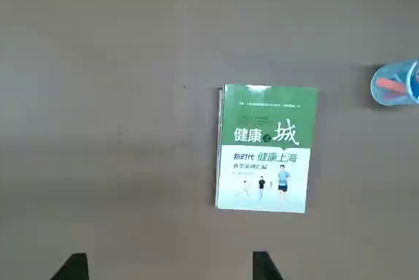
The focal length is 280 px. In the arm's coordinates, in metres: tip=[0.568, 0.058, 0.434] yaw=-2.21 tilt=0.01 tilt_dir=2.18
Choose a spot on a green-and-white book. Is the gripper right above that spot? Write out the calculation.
Green-and-white book: pixel (266, 148)
Going straight down, the gripper lands at: (185, 155)
Offset right in the picture ≈ 0.155 m
Offset up in the picture ≈ 0.017 m
Picture right, in the arm's axes = (cos(yaw), sin(yaw)) = (cos(-2.21), sin(-2.21)) = (-0.597, -0.803)
Picture up, in the arm's axes = (-sin(yaw), cos(yaw)) = (0.803, -0.597)
Move = offset right · picture right + offset up · picture up = 0.155 · (-0.597, -0.803) + 0.017 · (0.803, -0.597) = (-0.079, -0.135) m
Target = tip + move = (0.568, 0.058) + (-0.079, -0.135) = (0.489, -0.077) m
Length of the move = √((-0.079)² + (-0.135)²) = 0.156 m
Lined up (within 0.02 m)? 0.156 ≥ 0.02, so no
